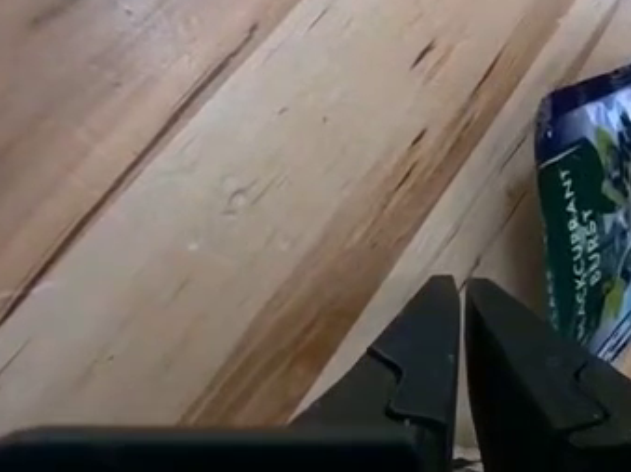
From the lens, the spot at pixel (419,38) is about 0.105 m away.
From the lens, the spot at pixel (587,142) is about 0.116 m away.
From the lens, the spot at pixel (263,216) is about 0.095 m away.
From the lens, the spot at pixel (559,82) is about 0.126 m away.
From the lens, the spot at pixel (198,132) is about 0.088 m away.
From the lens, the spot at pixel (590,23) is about 0.129 m away.
